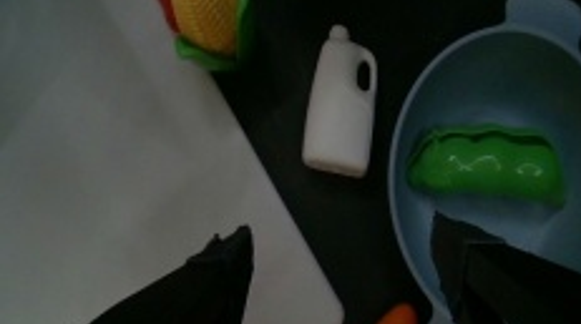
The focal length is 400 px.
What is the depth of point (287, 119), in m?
0.276
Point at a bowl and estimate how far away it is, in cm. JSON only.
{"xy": [529, 69], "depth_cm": 23.4}
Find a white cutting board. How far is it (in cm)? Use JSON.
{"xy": [121, 159], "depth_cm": 28.5}
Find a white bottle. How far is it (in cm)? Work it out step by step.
Position in the image: (338, 129)
Edges: (309, 96), (374, 105)
Apparent span = sqrt((374 - 309)**2 + (105 - 96)**2) = 66 px
Physical span ~ 4.1 cm
Depth = focal length * physical span / apparent span = 400 * 4.1 / 66 = 24.8 cm
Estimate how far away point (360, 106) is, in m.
0.248
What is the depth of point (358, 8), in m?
0.278
